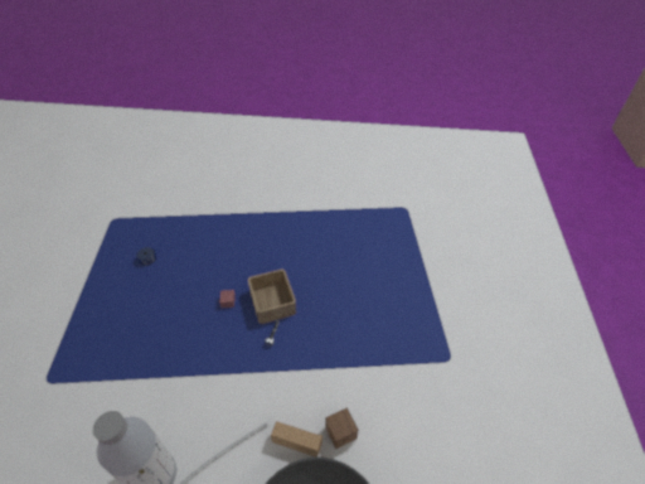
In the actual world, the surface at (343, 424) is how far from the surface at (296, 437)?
6.3cm
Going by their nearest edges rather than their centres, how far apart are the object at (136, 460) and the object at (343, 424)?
20.1cm
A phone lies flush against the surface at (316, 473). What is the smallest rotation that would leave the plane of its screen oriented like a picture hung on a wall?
35°
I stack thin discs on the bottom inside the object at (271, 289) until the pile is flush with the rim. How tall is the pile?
3.0cm
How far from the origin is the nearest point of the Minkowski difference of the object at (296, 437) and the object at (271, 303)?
17.4cm
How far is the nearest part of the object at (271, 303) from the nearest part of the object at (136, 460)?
22.8cm
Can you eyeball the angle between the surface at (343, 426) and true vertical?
90°
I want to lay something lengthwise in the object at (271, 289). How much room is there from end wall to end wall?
7.1cm
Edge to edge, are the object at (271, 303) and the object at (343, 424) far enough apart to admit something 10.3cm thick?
yep
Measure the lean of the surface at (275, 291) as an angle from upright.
90°
